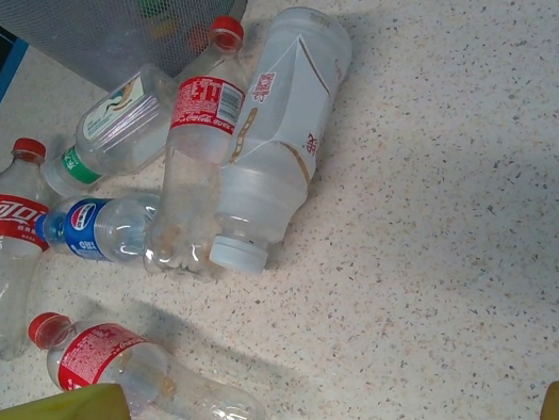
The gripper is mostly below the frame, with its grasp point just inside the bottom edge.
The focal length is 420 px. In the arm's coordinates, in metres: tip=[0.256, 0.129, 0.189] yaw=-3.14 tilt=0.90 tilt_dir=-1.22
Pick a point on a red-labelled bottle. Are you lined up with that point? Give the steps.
Red-labelled bottle: at (146, 399)
Spot straight below the gripper: (451, 406)
Offset right in the picture ≈ -0.189 m
Offset up in the picture ≈ 0.005 m
Picture right, in the arm's axes = (cos(yaw), sin(yaw)) = (cos(-3.14), sin(-3.14)) = (-1.000, -0.002)
Picture up, in the arm's axes = (-sin(yaw), cos(yaw)) = (0.002, -1.000)
Move = offset right · picture right + offset up · picture up = -0.189 · (-1.000, -0.002) + 0.005 · (0.002, -1.000) = (0.189, -0.005) m
Goal = tip + move = (0.256, 0.129) + (0.189, -0.005) = (0.445, 0.124) m
Distance to move = √(0.189² + (-0.005)²) = 0.189 m
Lined up (within 0.02 m)? 0.189 ≥ 0.02, so no
